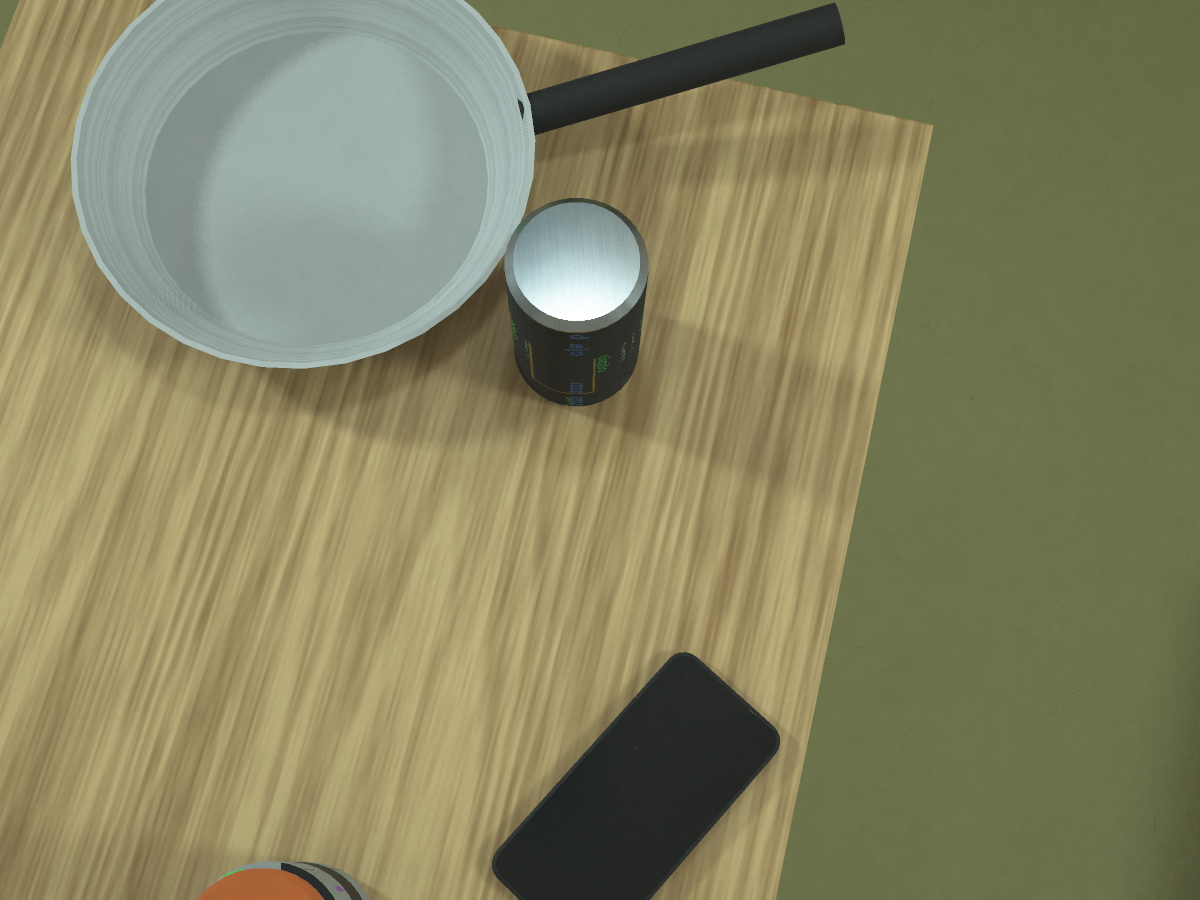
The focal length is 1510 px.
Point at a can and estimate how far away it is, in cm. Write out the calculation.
Position in the image: (576, 299)
Endpoints: (508, 302), (644, 302)
Apparent size = 644 - 508 = 136 px
Actual size ~ 6.2 cm
Depth = focal length * actual size / apparent size = 1510 * 6.2 / 136 = 68.8 cm
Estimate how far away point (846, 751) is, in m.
1.680
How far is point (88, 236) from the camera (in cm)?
76.6
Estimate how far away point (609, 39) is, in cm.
191.4
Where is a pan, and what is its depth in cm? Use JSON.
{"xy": [336, 162], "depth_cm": 82.4}
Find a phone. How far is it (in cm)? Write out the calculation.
Position in the image: (641, 792)
Endpoints: (582, 755), (690, 852)
Apparent size = sqrt((690 - 582)**2 + (852 - 755)**2) = 145 px
Actual size ~ 6.9 cm
Depth = focal length * actual size / apparent size = 1510 * 6.9 / 145 = 71.9 cm
